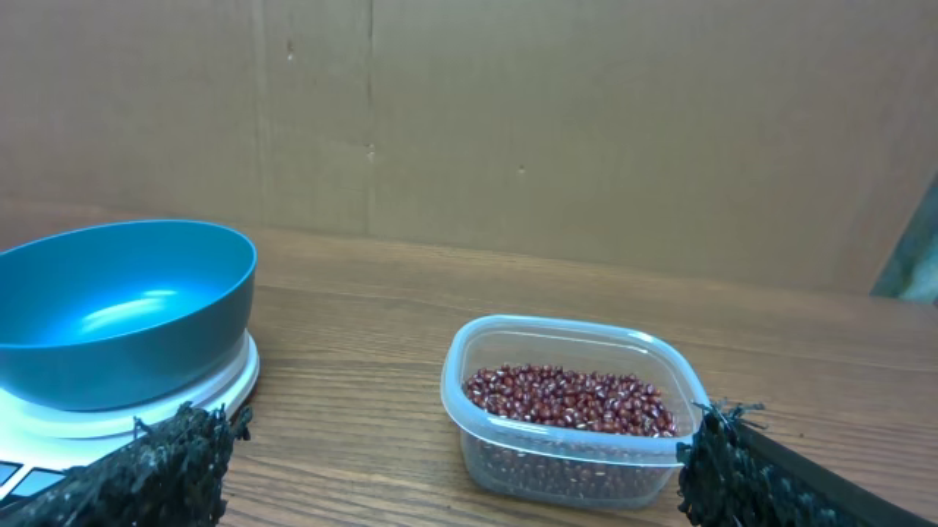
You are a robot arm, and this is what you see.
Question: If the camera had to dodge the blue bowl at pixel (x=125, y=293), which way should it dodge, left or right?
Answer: Right.

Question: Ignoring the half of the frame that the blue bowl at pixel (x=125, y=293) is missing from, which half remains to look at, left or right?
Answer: Left.

